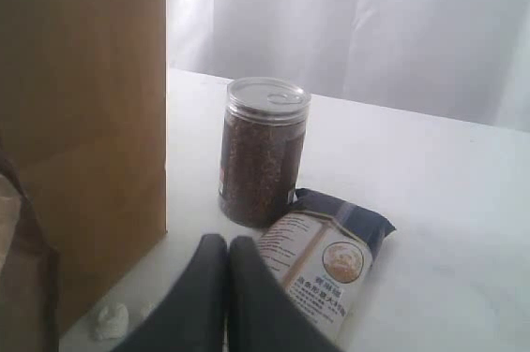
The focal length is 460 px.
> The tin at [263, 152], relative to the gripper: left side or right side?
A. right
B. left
A. right
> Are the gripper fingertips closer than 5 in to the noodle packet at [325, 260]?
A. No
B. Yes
A. No
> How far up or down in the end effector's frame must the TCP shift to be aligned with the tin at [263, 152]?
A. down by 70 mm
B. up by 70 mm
A. down by 70 mm
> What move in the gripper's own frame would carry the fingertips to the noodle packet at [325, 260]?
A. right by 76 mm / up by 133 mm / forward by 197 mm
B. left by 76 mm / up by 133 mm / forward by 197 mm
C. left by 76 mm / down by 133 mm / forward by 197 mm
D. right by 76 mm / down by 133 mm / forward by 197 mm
D. right by 76 mm / down by 133 mm / forward by 197 mm
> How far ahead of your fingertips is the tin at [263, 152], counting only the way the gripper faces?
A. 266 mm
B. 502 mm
A. 266 mm
